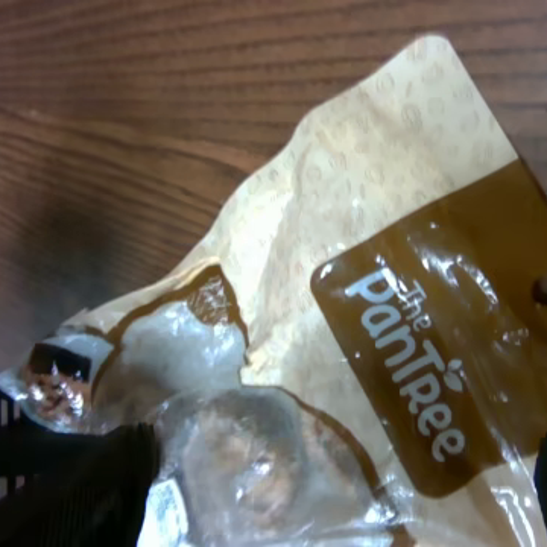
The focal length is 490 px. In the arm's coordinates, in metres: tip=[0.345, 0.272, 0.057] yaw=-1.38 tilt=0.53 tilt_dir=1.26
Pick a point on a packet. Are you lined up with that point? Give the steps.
Packet: at (379, 304)
Going straight down, the gripper lands at: (427, 368)
Gap right in the picture ≈ -0.015 m
Gap up in the picture ≈ 0.016 m
Picture right, in the arm's axes = (cos(yaw), sin(yaw)) = (cos(-1.38), sin(-1.38)) = (0.190, -0.982)
Picture up, in the arm's axes = (-sin(yaw), cos(yaw)) = (0.982, 0.190)
Move = gap right * picture right + gap up * picture up = -0.015 * (0.190, -0.982) + 0.016 * (0.982, 0.190) = (0.013, 0.018) m
New position = tip + move = (0.345, 0.272) + (0.013, 0.018) = (0.358, 0.290) m
Length of the move = sqrt(0.013^2 + 0.018^2) = 0.022 m
Lined up (within 0.02 m)? 0.022 >= 0.02, so no
